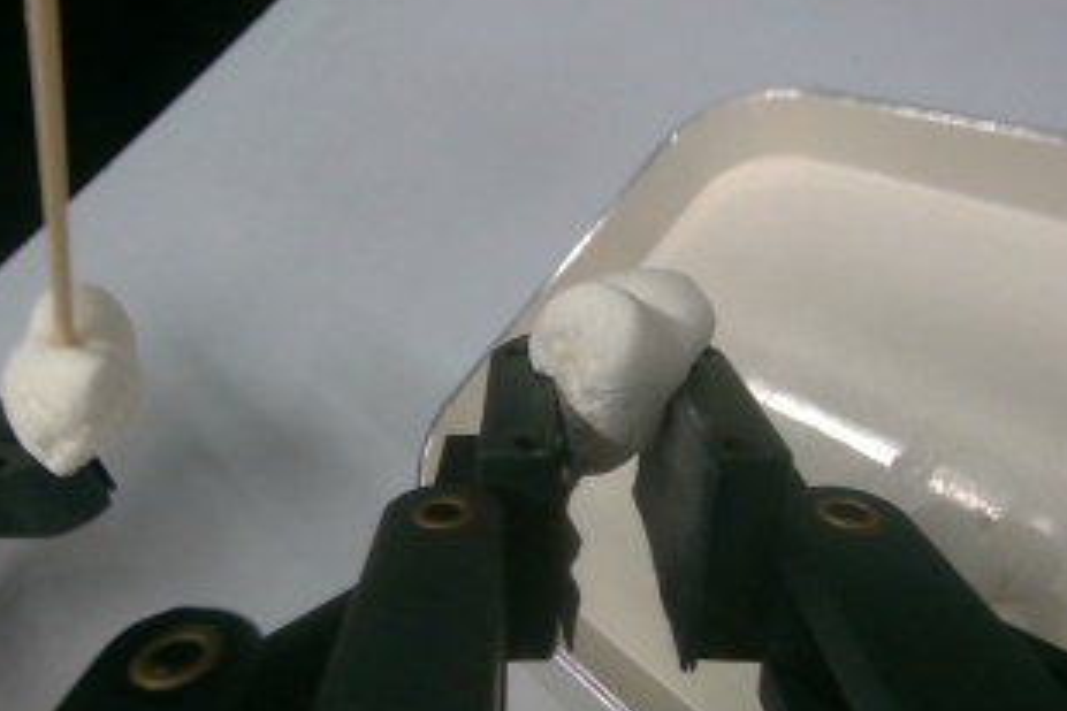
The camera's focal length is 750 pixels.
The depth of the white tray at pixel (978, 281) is 7 in.
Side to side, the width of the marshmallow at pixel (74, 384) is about 1 in.
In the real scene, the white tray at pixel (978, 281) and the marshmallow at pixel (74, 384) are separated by 7 in, point to point.
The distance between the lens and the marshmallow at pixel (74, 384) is 5 in.
